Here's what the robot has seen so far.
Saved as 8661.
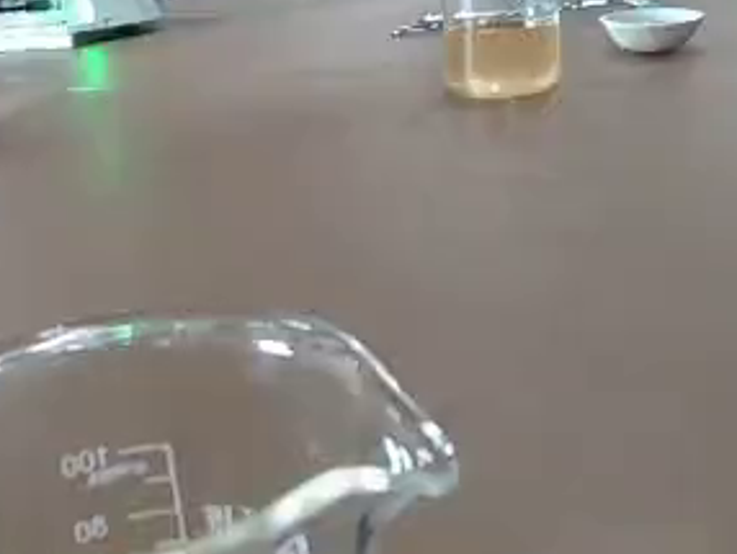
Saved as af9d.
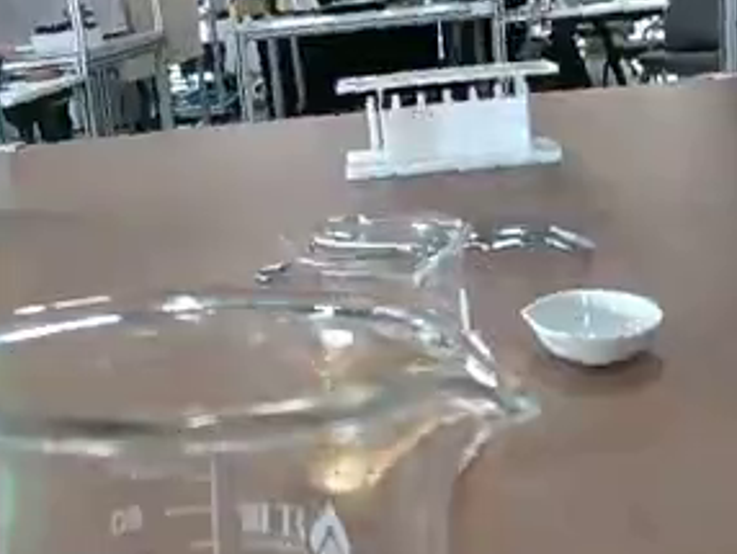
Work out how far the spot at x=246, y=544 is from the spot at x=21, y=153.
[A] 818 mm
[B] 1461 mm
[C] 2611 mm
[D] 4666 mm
[B] 1461 mm
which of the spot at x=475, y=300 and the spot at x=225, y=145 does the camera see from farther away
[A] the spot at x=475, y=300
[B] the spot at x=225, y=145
[B] the spot at x=225, y=145
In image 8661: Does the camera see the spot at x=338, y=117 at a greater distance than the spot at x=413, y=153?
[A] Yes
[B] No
[A] Yes
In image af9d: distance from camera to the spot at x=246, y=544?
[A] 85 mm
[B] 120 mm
[B] 120 mm
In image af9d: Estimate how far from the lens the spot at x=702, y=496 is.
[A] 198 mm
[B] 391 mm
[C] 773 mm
[B] 391 mm
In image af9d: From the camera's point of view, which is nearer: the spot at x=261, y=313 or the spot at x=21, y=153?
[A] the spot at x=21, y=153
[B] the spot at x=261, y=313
[B] the spot at x=261, y=313
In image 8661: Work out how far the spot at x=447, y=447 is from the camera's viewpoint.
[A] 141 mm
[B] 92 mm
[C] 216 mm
[C] 216 mm
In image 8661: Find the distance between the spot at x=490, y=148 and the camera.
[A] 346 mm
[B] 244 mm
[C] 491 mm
[C] 491 mm
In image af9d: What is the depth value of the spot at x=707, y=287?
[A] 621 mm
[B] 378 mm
[A] 621 mm
